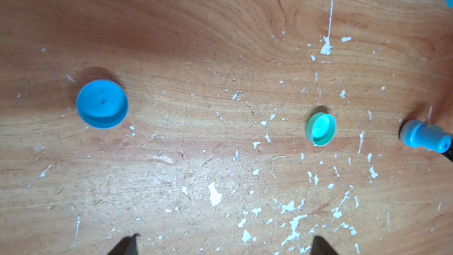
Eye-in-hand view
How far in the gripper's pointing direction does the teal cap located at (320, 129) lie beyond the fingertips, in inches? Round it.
5 in
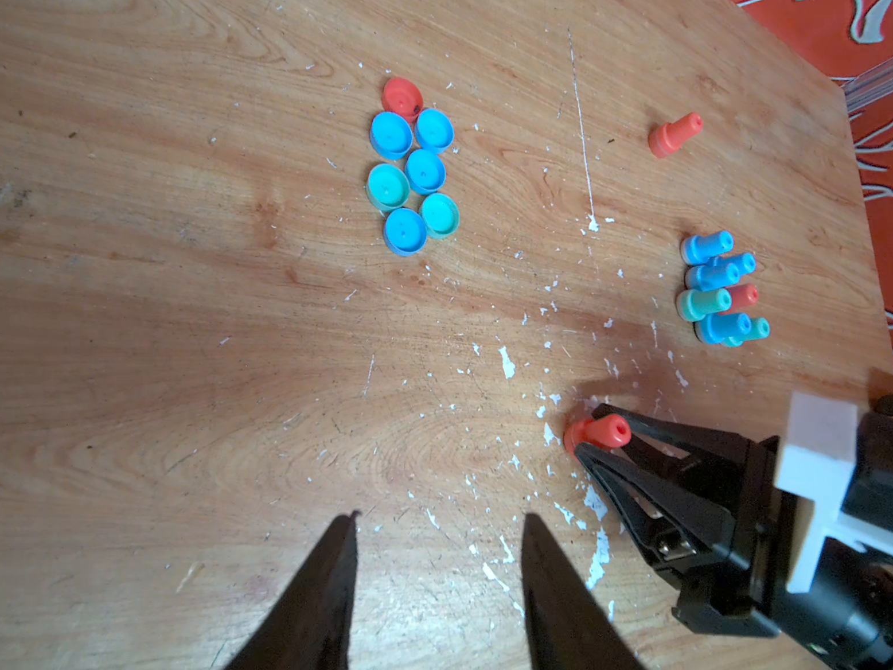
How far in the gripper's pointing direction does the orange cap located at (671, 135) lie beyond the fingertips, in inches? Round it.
13 in
